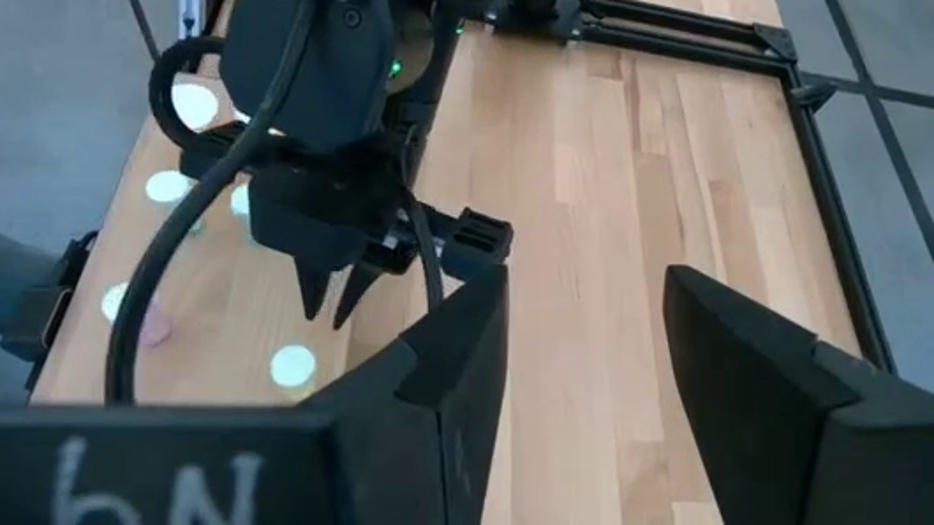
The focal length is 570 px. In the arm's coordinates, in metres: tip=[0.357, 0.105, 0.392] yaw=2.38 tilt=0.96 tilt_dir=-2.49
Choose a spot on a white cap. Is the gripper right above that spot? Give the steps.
White cap: at (196, 101)
Where the gripper would land: (429, 510)
Gap right in the picture ≈ -0.214 m
Gap up in the picture ≈ 0.264 m
Picture right, in the arm's axes = (cos(yaw), sin(yaw)) = (cos(2.38), sin(2.38)) = (-0.724, 0.690)
Picture up, in the arm's axes = (-sin(yaw), cos(yaw)) = (-0.690, -0.724)
Move = gap right × picture right + gap up × picture up = -0.214 × (-0.724, 0.690) + 0.264 × (-0.690, -0.724) = (-0.027, -0.339) m
Goal = tip + move = (0.357, 0.105) + (-0.027, -0.339) = (0.330, -0.234) m
Length of the move = √((-0.027)² + (-0.339)²) = 0.340 m
Lined up (within 0.02 m)? 0.340 ≥ 0.02, so no
